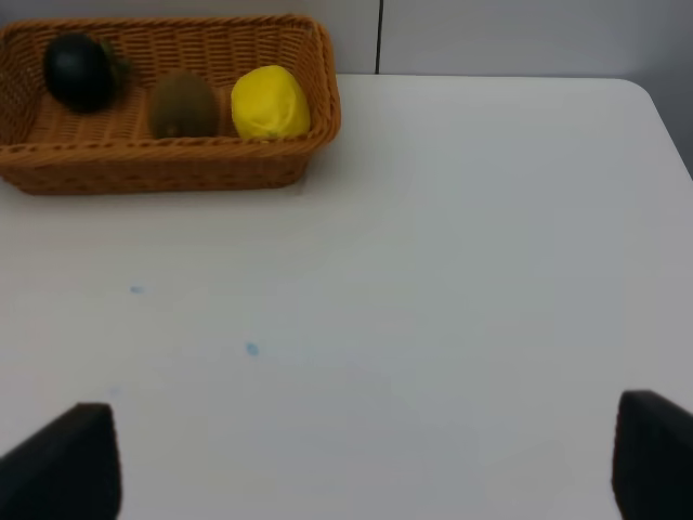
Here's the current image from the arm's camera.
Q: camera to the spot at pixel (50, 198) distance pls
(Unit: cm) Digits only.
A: 48.4
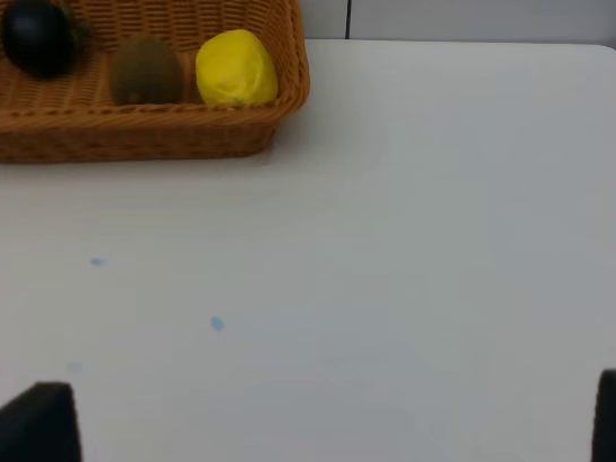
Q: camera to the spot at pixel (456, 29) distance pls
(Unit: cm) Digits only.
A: 65.3
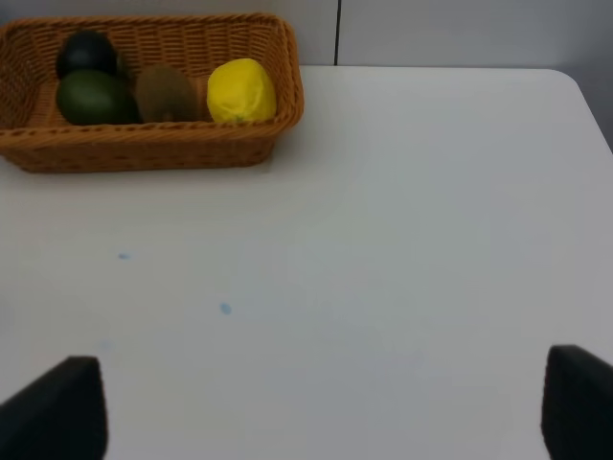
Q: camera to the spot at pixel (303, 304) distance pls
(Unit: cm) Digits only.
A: 40.4
